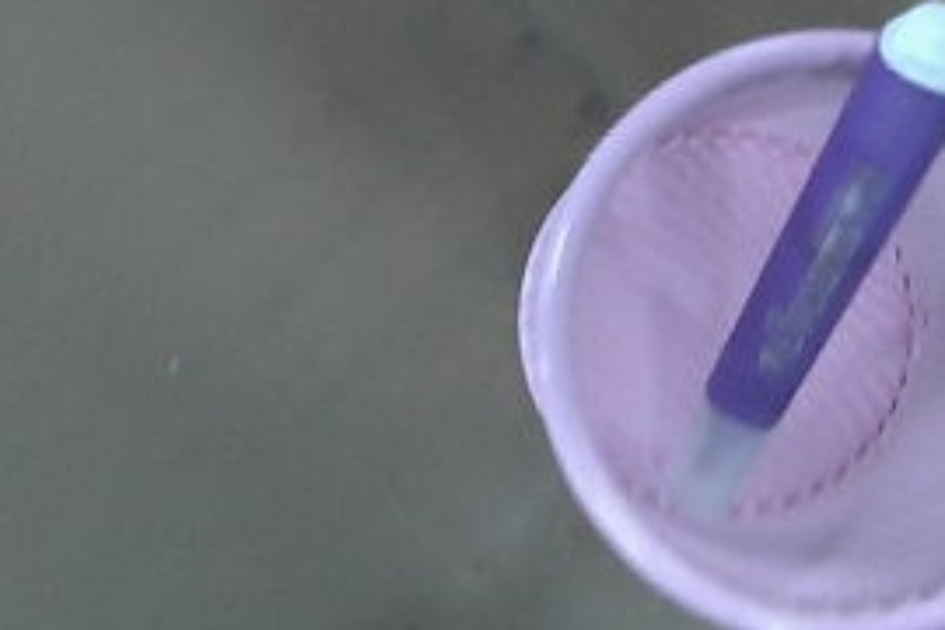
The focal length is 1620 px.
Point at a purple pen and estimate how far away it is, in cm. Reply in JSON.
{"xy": [922, 75], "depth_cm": 22.1}
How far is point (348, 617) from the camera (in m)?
0.319
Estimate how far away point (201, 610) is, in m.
0.316
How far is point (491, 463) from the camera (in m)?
0.325
